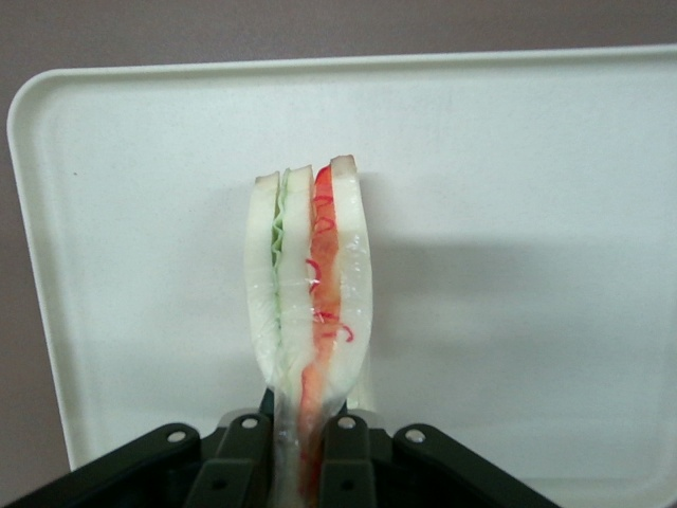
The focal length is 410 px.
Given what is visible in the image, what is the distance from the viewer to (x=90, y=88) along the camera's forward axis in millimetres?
221

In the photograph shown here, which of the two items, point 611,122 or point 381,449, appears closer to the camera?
point 381,449

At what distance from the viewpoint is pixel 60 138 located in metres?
0.226

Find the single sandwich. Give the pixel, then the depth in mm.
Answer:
[309,307], 139 mm

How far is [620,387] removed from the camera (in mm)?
245

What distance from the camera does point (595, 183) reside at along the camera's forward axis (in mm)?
221

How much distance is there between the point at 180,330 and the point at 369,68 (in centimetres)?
18.5

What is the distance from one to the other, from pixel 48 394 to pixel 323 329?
22.8 centimetres

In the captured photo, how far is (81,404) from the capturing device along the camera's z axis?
25.9cm

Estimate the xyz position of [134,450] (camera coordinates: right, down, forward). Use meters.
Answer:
(-0.053, 0.049, 0.104)

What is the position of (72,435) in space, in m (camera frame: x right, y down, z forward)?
(-0.173, 0.113, 0.263)

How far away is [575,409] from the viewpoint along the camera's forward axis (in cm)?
24.9

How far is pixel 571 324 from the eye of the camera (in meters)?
0.238

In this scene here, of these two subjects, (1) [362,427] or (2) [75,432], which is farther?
(2) [75,432]

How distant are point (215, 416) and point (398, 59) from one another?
0.234 m

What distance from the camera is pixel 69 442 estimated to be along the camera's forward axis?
0.865ft

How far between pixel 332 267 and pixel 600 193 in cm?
16.9
